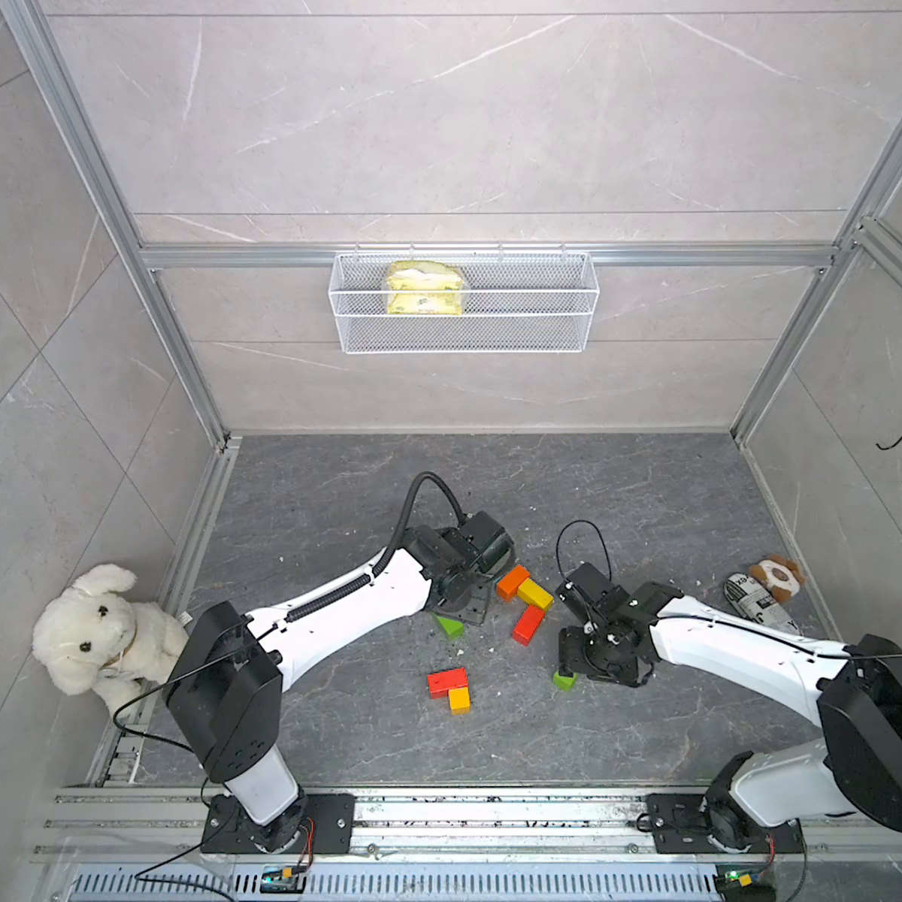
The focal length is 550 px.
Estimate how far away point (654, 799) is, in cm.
77.1
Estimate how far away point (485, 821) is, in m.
0.766
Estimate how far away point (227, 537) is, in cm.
106.1
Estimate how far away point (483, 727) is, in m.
0.836
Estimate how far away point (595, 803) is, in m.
0.781
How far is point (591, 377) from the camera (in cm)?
116.3
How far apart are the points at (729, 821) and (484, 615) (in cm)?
37.3
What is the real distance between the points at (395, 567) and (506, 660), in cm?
42.5
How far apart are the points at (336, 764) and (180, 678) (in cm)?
41.9
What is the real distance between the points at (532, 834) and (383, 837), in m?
0.203
